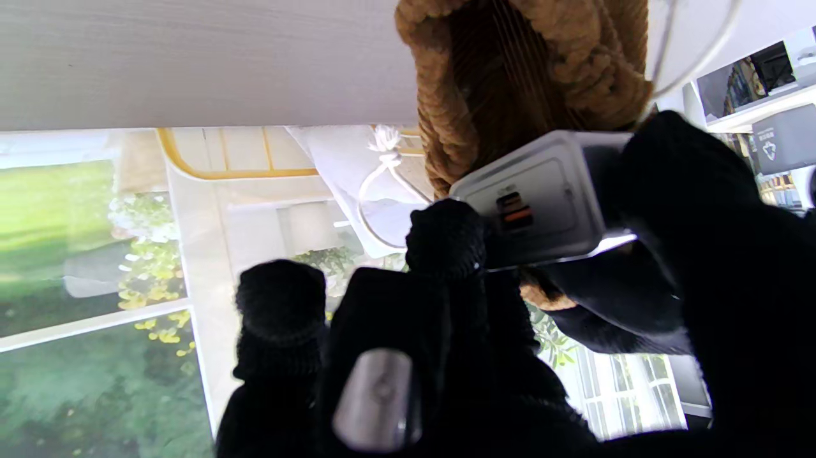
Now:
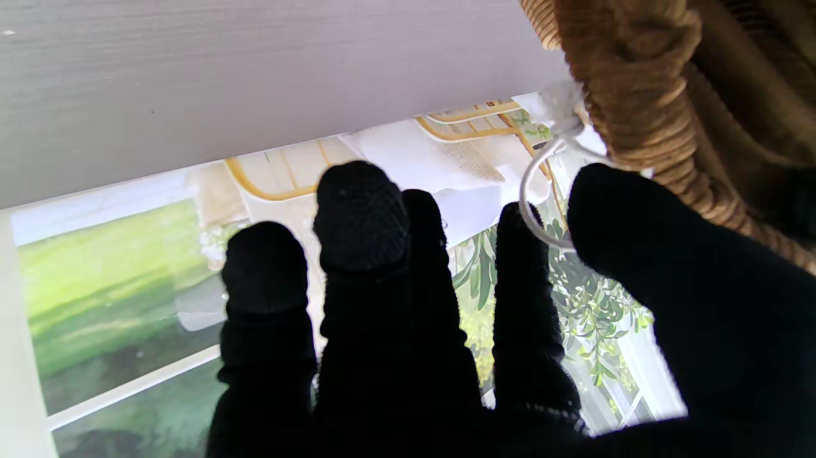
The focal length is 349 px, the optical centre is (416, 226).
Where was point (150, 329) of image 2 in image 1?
[29, 287]
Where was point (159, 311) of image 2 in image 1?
[44, 271]
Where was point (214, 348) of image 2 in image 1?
[98, 319]
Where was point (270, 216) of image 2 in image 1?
[194, 194]
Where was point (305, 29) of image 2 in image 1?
[240, 14]
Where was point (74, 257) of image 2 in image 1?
out of view
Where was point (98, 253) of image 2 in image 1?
out of view
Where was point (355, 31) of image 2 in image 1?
[296, 27]
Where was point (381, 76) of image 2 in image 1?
[328, 77]
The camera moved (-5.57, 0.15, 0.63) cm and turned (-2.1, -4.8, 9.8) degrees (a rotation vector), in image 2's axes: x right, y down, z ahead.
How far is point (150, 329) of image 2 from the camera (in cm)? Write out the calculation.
Match in image 1: (29, 287)
Lens distortion: too large to triangulate
Depth by eye ≈ 34.8 cm
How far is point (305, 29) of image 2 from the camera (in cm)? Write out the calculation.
Match in image 1: (240, 14)
Lens distortion: small
With the camera's turn undone = (240, 14) rotated by (2.1, 4.8, -9.8) degrees = (239, 36)
Shift in x = 239 − 305 = -66 px
Pixels from centre = 239 − 416 = -177 px
Depth = (focal length × move right − pixels from centre × move ahead) / shift = (349 × (-5.57) − (-177) × 0.63) / (-66) = (-1943.93 − (-111.51)) / (-66) = -1832.42 / (-66) = 27.8 cm
